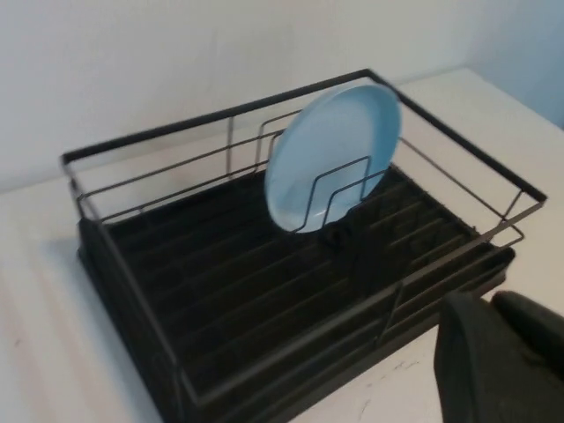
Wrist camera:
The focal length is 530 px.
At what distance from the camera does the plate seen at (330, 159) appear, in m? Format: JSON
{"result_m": 0.573}
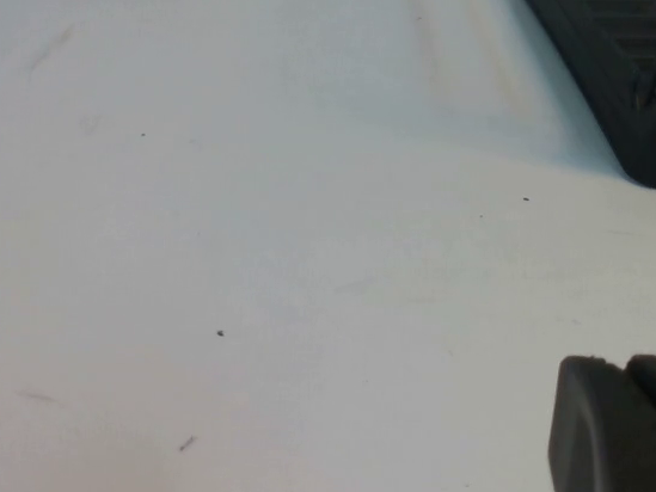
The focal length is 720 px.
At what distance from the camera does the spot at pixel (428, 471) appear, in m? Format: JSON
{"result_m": 0.252}
